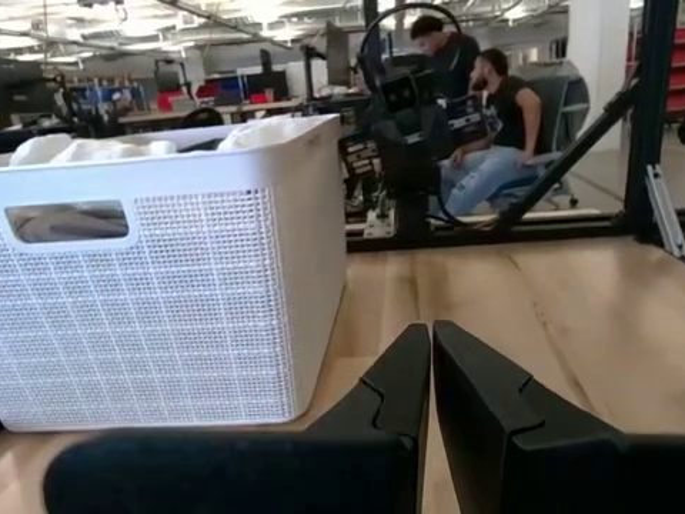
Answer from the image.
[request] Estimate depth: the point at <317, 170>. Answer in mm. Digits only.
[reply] 427
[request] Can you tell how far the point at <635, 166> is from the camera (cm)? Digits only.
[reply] 59.7
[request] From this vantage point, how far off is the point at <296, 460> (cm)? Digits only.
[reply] 3.4
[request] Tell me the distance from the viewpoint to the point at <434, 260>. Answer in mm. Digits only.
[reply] 656
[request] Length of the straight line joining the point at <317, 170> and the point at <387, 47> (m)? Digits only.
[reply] 0.267
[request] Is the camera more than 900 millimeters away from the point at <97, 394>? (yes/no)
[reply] No
